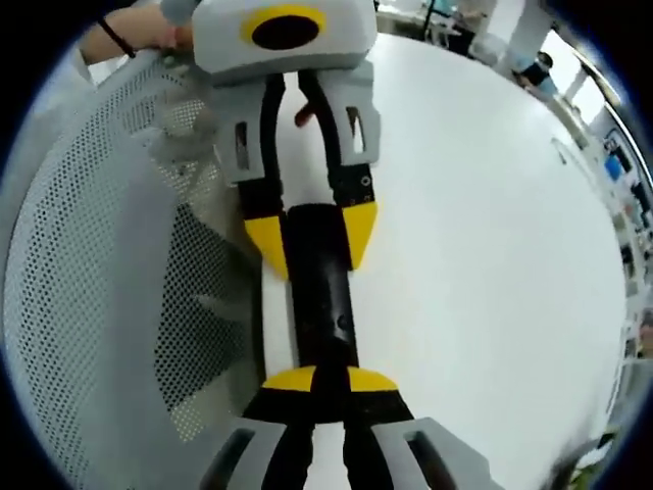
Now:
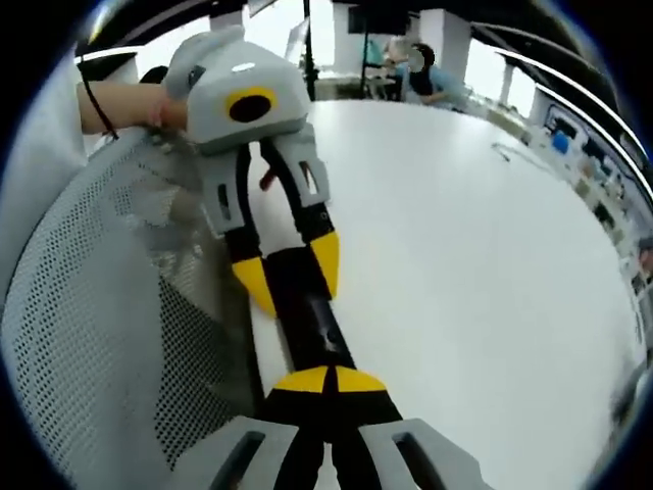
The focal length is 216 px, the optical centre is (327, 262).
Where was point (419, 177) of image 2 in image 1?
[473, 150]
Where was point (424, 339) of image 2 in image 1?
[429, 338]
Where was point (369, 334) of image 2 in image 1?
[379, 320]
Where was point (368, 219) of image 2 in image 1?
[409, 186]
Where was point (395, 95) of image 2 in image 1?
[457, 47]
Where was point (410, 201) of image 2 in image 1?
[458, 177]
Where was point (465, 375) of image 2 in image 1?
[453, 383]
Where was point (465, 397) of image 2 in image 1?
[444, 403]
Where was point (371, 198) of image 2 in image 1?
[418, 161]
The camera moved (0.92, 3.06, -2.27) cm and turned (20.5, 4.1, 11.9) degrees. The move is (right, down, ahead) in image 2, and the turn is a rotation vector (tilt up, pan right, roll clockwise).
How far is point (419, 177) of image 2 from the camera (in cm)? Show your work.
Same point in image 1: (473, 150)
Lens distortion: too large to triangulate
Depth ≈ 27.8 cm
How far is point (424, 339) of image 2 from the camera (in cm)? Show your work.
Same point in image 1: (429, 338)
Lens distortion: too large to triangulate
Depth ≈ 14.6 cm
